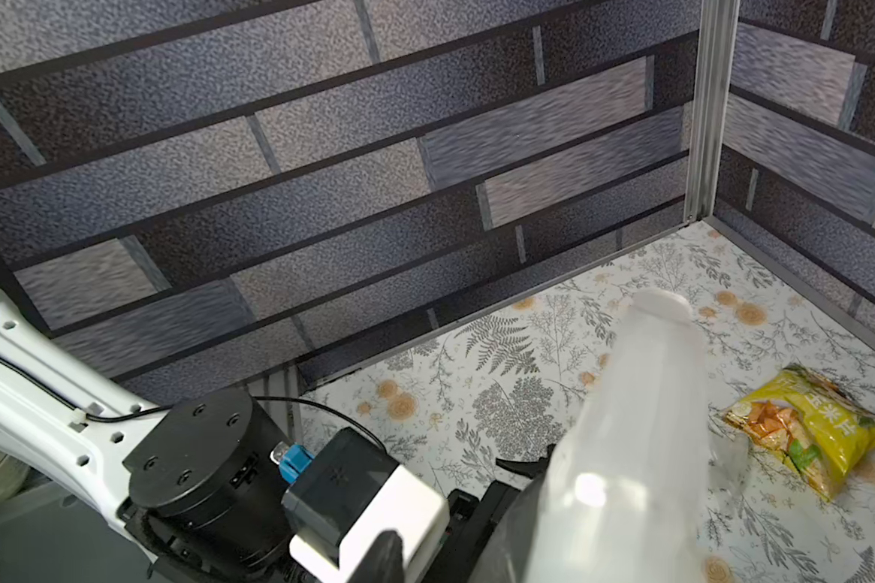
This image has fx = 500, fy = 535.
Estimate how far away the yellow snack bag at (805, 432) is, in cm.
56.0
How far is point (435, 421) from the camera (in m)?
0.656
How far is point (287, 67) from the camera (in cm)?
55.0
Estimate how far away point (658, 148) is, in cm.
82.3
